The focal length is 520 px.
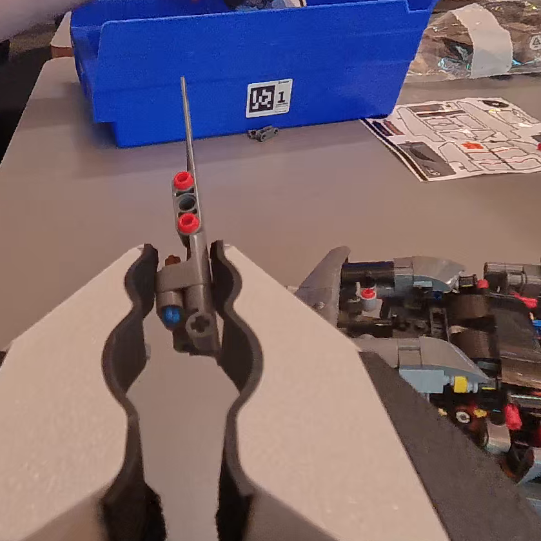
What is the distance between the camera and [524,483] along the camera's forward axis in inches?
8.48

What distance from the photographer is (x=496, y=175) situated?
448mm

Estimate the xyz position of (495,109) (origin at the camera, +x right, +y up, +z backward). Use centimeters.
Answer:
(20.6, 15.1, -55.7)

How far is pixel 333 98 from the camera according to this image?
0.493 m

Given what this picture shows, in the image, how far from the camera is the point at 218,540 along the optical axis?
0.626ft

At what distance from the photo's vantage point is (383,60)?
19.10 inches

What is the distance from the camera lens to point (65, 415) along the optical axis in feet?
0.246

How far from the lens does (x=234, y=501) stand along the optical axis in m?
0.191

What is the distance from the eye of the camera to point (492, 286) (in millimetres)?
291

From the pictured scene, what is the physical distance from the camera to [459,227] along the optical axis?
1.253ft
